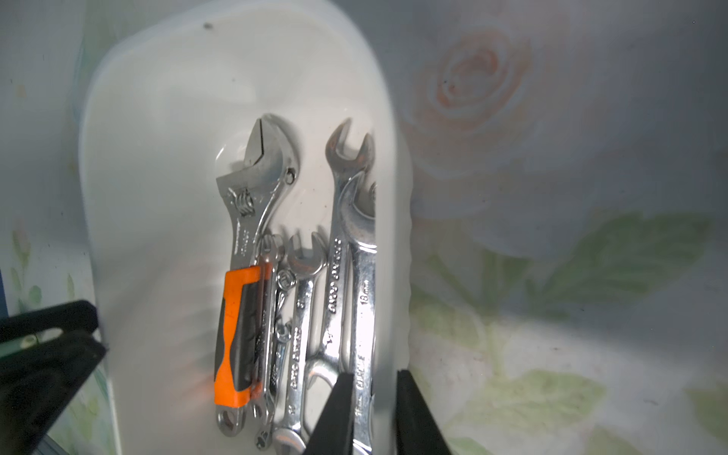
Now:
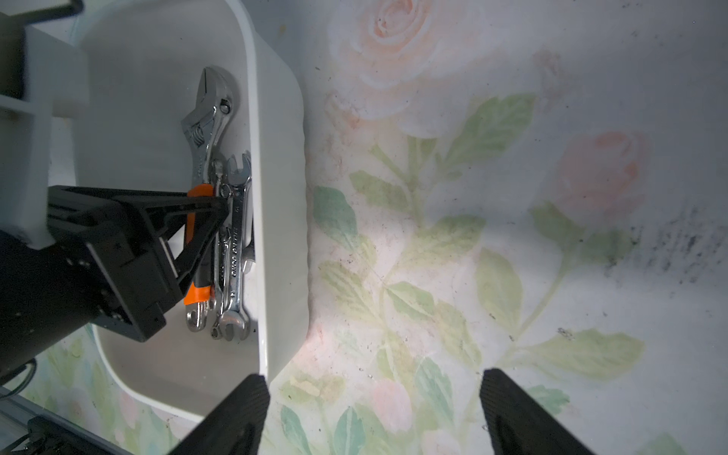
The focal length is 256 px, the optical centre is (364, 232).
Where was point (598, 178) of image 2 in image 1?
out of view
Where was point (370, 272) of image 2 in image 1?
hidden
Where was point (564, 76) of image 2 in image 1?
out of view
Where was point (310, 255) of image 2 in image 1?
hidden
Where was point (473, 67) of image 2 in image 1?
[597, 164]
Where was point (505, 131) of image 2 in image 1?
[649, 266]
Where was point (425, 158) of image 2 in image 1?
[509, 283]
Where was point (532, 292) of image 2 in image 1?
out of view
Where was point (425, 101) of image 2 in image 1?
[513, 203]
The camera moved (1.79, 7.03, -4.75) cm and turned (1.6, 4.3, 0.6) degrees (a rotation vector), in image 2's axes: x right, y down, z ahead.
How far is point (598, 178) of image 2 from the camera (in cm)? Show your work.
In image 1: out of view, so can't triangulate
Estimated depth: about 14.0 cm
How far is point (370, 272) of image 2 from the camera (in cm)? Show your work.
In image 1: hidden, so can't triangulate
Estimated depth: about 18.8 cm
